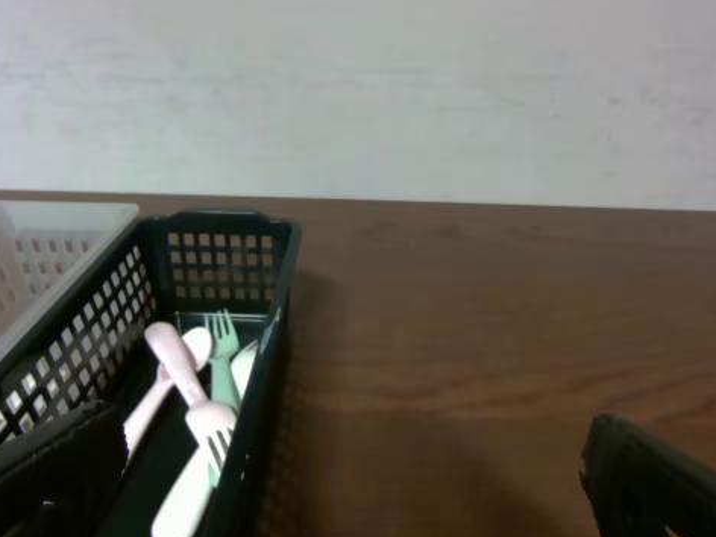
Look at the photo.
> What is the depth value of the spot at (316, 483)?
Looks like 276mm.
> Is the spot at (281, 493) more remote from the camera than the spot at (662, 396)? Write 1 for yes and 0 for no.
0
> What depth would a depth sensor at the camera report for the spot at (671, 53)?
It's roughly 527mm from the lens.
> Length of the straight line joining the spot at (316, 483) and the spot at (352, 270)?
Around 232mm.
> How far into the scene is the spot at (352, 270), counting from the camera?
That's 475mm.
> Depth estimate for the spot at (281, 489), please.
About 271mm.
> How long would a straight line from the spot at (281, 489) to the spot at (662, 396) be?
It's about 263mm.
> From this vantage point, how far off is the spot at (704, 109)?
The depth is 557mm.
